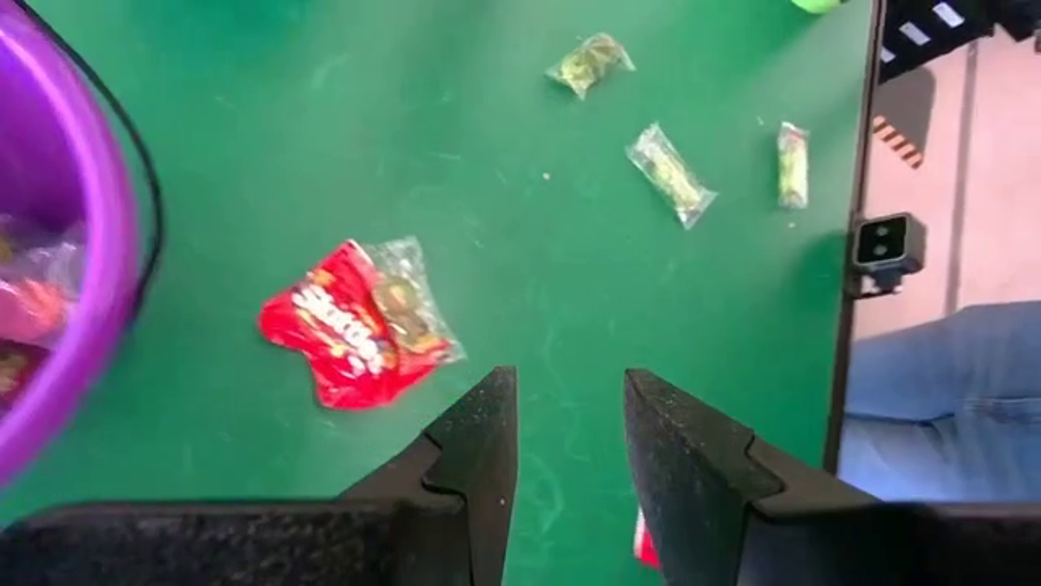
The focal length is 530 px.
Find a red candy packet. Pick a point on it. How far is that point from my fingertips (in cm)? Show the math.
Where the fingertips would meet: pixel (573, 390), depth ≈ 11.0 cm
Red candy packet: pixel (355, 316), depth ≈ 27.5 cm
Forward = object depth − fingertip depth = 27.5 − 11.0 = 16.5 cm
Right of the fingertips ≈ -9.9 cm
Down from the fingertips ≈ -0.9 cm
Straight-line distance = √(forward² + right² + down²) = √(16.5² + (-9.9)² + (-0.9)²) = 19.3 cm
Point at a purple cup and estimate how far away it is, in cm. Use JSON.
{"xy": [41, 194], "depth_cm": 21.6}
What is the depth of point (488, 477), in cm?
6.7
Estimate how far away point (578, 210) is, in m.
0.357
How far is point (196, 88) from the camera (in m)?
0.269
